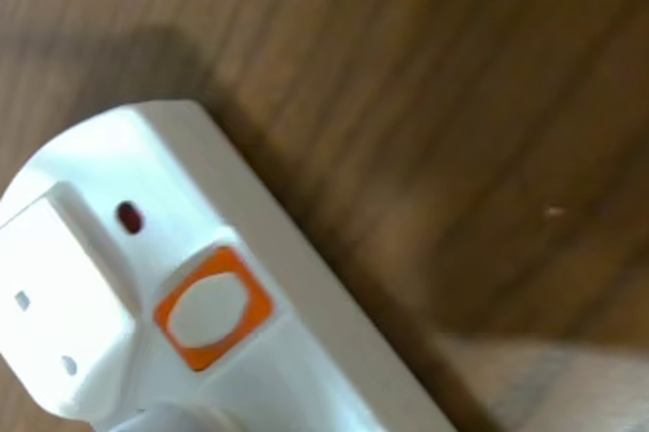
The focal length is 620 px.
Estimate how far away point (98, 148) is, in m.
0.12
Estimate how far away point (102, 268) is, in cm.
11.7
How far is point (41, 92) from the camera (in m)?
0.15
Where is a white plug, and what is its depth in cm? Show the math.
Position in the image: (56, 308)
Opposite edges: (8, 223), (112, 410)
Size in the image = sqrt((112 - 8)^2 + (410 - 223)^2) = 214 px
Physical size: about 4.5 cm
Depth = focal length * physical size / size in the image = 620 * 4.5 / 214 = 13.0 cm
